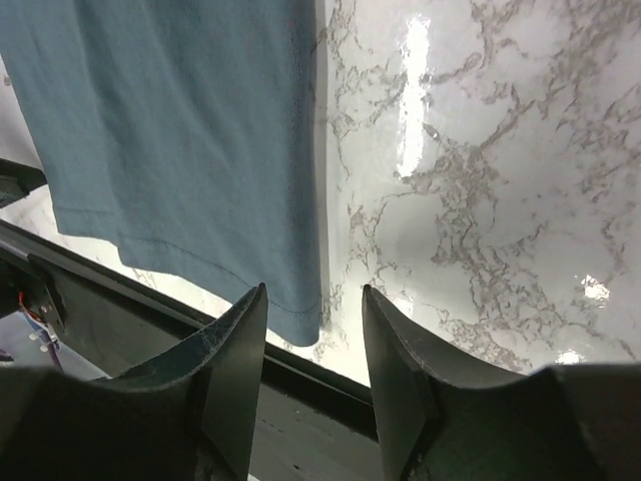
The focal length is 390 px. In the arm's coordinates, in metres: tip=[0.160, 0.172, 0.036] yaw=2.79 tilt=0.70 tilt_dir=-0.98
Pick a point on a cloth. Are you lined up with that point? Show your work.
Cloth: at (167, 112)
Going straight down, the gripper lands at: (350, 264)
Error right in the picture ~ -0.101 m
Error up in the picture ~ 0.056 m
Picture right, in the arm's axes = (cos(yaw), sin(yaw)) = (cos(2.79), sin(2.79)) = (-0.939, 0.344)
Picture up, in the arm's axes = (-sin(yaw), cos(yaw)) = (-0.344, -0.939)
Move = error right * picture right + error up * picture up = -0.101 * (-0.939, 0.344) + 0.056 * (-0.344, -0.939) = (0.076, -0.087) m
Target = tip + move = (0.160, 0.172) + (0.076, -0.087) = (0.236, 0.085) m
Distance to move = sqrt(0.076**2 + (-0.087)**2) = 0.116 m
Lined up (within 0.02 m)? 0.116 >= 0.02, so no
